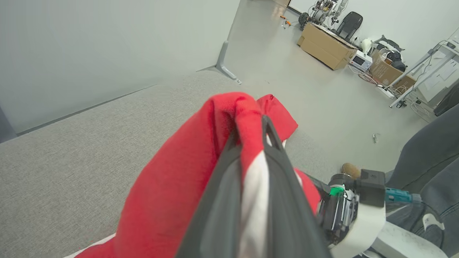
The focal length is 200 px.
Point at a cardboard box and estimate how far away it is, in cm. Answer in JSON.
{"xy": [319, 42], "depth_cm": 263.5}
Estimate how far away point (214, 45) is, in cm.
106.6
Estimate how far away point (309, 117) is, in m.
1.54
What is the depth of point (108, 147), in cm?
31.4
